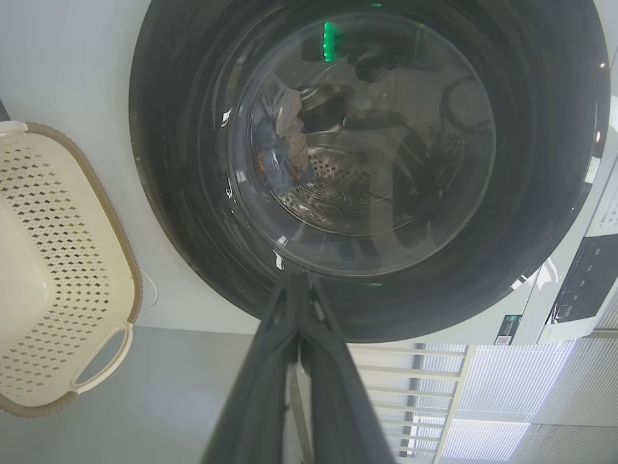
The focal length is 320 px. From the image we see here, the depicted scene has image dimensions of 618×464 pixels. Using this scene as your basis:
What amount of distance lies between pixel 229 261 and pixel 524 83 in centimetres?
36.1

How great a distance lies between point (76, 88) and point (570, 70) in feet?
1.640

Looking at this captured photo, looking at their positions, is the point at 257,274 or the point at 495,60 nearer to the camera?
the point at 495,60

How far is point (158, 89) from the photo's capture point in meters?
0.308

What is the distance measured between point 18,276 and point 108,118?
26.4cm

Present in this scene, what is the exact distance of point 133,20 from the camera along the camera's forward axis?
31.0 cm

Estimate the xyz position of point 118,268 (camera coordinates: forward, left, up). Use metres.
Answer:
(0.455, 0.277, -0.053)

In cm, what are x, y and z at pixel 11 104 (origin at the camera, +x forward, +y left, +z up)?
(37.8, 38.0, 16.3)

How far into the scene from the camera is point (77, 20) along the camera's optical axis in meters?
0.317

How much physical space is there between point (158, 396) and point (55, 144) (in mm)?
603

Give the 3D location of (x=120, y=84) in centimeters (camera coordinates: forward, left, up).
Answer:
(34.6, 21.4, 16.8)

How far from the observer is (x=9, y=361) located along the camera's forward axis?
38.1 centimetres

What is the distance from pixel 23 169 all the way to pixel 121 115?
0.468ft

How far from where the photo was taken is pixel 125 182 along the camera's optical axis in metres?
0.414

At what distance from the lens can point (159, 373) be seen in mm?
727

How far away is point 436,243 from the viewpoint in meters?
0.377

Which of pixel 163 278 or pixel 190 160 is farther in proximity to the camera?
pixel 163 278

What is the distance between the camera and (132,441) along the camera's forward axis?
0.632 meters

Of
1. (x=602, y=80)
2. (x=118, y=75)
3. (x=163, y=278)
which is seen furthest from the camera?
(x=163, y=278)

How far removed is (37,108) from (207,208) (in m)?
0.255

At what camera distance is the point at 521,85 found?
0.267 metres

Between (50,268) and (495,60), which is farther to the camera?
(50,268)

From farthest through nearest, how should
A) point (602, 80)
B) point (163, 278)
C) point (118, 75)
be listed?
point (163, 278), point (118, 75), point (602, 80)
